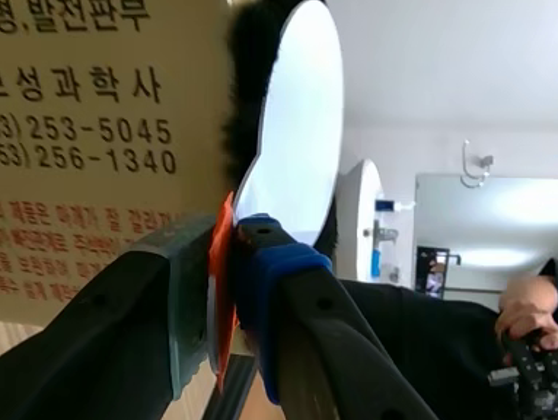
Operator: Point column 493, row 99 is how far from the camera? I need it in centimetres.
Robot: Looks like 218 cm.
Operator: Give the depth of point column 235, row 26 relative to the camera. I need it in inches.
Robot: Roughly 5 in.
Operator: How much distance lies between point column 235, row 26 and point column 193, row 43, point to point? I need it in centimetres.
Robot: Best guess: 1 cm.
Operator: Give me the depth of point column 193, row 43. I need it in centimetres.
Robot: That's 12 cm.
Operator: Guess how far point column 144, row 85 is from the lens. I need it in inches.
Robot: Close to 5 in.
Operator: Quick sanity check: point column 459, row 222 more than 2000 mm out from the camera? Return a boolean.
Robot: true
